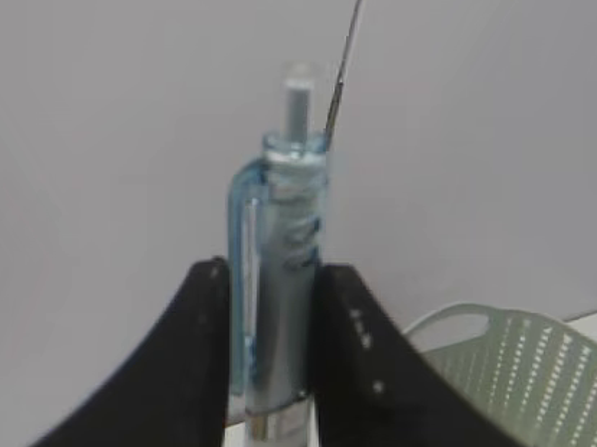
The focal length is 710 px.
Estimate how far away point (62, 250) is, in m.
0.321
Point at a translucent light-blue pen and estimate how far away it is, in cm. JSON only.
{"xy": [281, 283], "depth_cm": 10.7}
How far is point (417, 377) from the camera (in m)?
0.083
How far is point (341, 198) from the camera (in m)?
0.406
